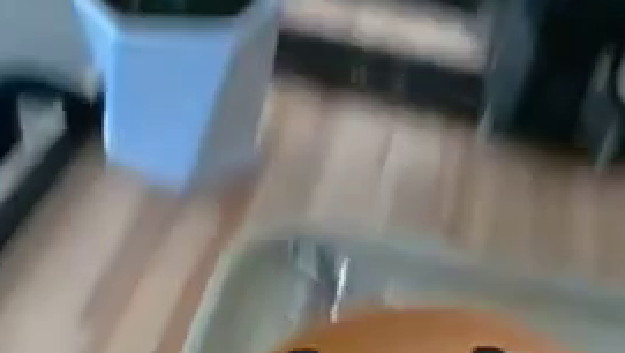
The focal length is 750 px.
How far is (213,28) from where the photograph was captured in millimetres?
491

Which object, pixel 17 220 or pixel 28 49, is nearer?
pixel 17 220

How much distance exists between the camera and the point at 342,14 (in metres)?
0.755

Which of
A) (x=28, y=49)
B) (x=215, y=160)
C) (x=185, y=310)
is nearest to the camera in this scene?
(x=185, y=310)

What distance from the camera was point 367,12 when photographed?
764 mm

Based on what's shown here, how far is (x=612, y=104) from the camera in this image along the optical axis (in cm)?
65.2

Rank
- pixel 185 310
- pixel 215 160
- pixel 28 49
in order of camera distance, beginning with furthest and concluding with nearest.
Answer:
1. pixel 28 49
2. pixel 215 160
3. pixel 185 310

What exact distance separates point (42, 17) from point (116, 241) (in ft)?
5.625

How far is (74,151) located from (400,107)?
281 millimetres

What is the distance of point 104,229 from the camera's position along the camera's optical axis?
52.7cm

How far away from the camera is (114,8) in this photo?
1.699ft

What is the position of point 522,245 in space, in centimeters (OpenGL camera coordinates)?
(15.9, -5.3, -55.8)

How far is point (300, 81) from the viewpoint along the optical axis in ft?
2.265

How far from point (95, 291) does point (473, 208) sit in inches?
11.43

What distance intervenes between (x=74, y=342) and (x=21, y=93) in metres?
0.218

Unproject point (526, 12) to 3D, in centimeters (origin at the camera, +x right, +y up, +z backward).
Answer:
(18.2, 13.7, -64.3)

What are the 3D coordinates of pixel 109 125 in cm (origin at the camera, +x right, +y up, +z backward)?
(-15.0, 3.6, -56.4)

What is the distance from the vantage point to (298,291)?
50.0 cm

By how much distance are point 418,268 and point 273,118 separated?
19.9 centimetres

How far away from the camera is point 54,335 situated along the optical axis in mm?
456

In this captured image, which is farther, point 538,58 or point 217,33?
point 538,58

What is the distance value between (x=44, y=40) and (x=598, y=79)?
1.646 metres

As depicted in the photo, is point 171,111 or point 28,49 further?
point 28,49
